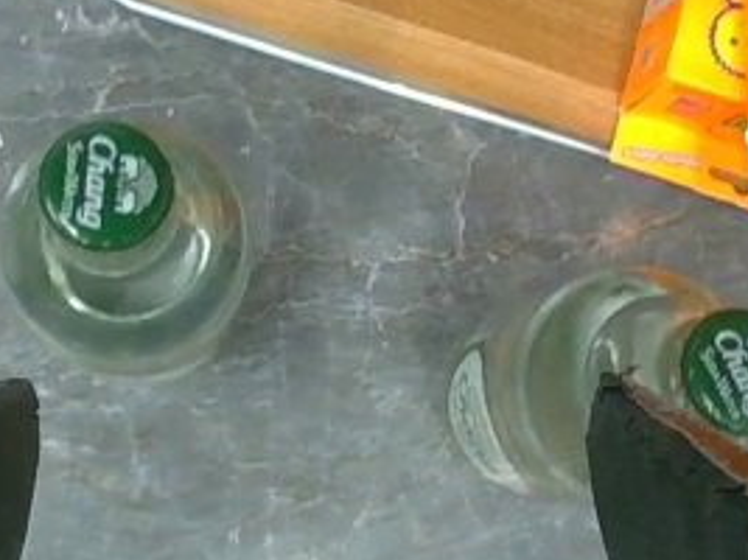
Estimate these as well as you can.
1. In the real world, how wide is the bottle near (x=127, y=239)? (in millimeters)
Just about 61 millimeters.
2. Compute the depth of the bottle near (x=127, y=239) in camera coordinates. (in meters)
0.218 meters.
